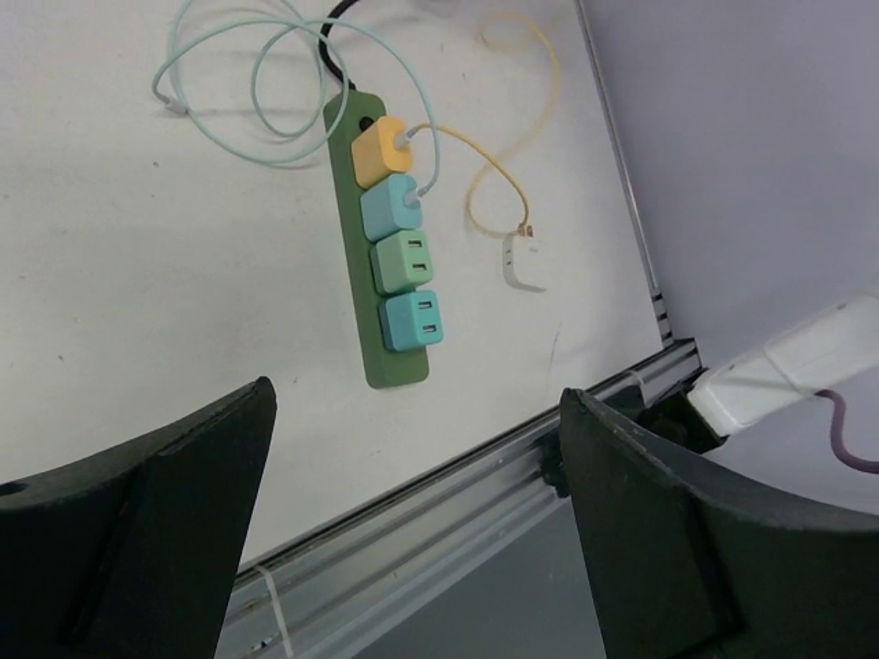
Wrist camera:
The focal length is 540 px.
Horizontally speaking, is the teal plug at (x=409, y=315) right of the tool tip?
No.

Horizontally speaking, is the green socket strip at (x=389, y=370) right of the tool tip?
No.

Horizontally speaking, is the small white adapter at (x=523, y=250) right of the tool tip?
Yes.

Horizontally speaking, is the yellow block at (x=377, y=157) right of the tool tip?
No.

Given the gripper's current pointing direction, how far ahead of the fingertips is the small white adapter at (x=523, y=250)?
13.9 in.

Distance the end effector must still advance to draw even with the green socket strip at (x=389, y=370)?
6.6 in.

